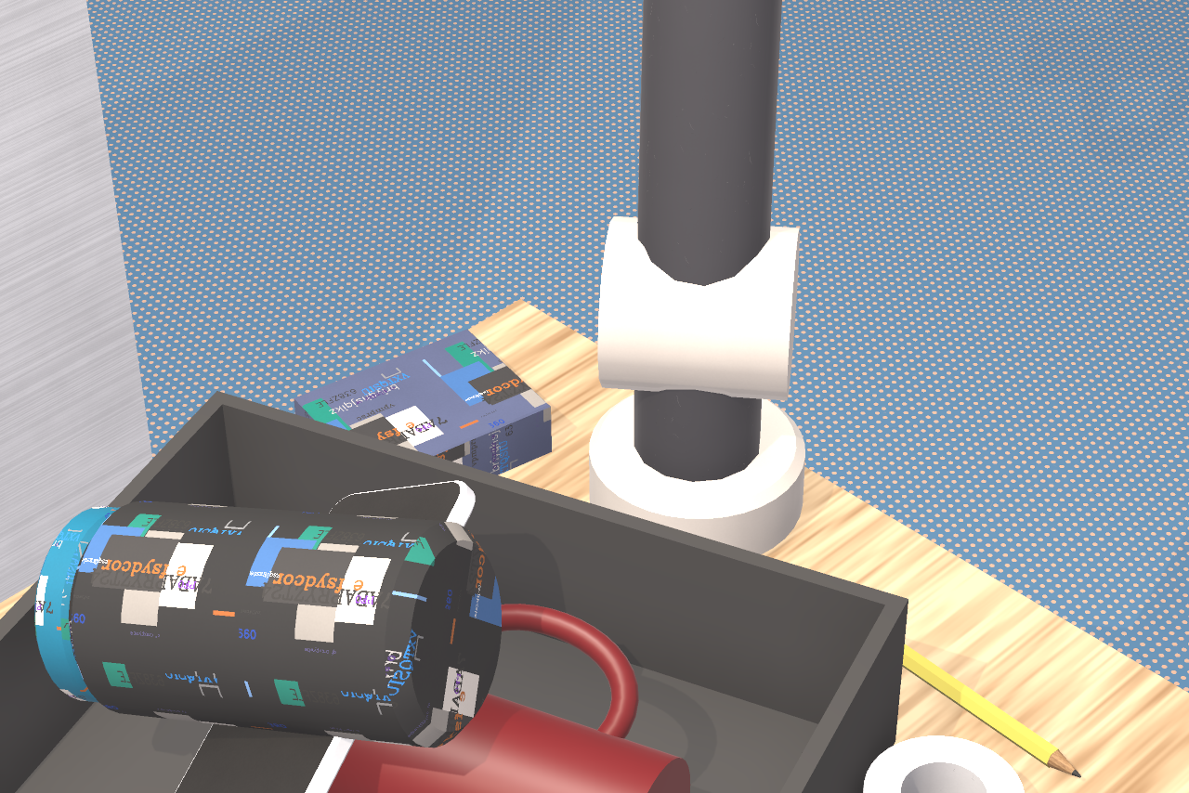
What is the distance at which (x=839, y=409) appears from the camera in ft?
7.23

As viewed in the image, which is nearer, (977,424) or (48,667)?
(48,667)

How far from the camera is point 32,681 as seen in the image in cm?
97.7

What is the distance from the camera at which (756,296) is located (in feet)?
3.35

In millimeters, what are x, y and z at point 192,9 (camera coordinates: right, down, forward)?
(-425, -409, 2746)

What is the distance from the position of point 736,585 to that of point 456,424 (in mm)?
185

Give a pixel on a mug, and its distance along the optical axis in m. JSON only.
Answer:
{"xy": [529, 738], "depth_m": 0.915}

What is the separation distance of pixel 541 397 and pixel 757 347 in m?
0.14

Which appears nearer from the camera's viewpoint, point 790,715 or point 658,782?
point 658,782

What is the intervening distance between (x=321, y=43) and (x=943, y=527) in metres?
0.95

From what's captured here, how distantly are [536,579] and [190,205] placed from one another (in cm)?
148.4

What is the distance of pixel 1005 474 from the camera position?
2135mm

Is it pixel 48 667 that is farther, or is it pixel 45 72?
pixel 45 72

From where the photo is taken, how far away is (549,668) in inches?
40.88

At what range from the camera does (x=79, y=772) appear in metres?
0.99

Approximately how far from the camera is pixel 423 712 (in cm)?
86.5

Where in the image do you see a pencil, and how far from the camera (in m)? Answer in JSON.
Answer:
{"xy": [986, 711], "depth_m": 1.011}

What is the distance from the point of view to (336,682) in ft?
2.83

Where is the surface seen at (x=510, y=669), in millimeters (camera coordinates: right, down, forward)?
(-34, 109, 1038)
